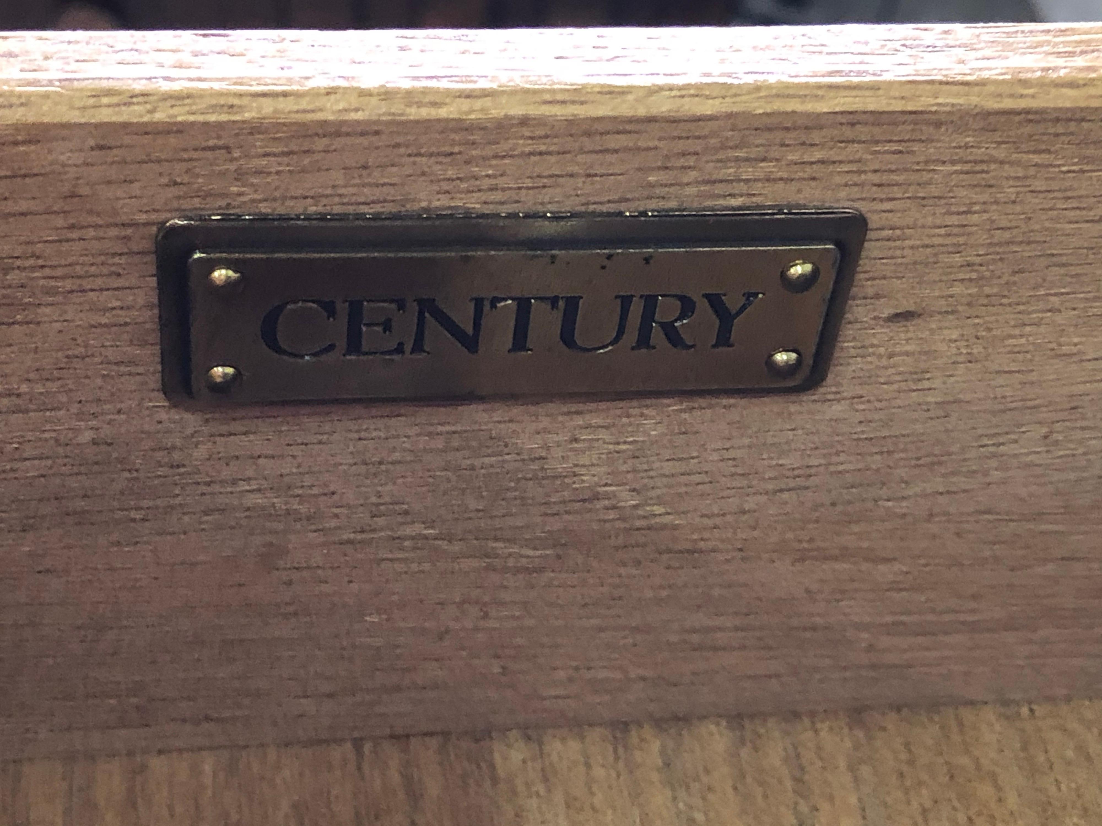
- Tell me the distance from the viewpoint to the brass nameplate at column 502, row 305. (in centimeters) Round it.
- 13 centimeters
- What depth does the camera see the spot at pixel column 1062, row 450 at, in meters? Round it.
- 0.15 meters
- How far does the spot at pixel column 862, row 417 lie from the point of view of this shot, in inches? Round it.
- 6 inches
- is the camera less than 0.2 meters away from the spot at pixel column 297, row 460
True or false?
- true
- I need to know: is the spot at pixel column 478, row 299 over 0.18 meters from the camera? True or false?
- false
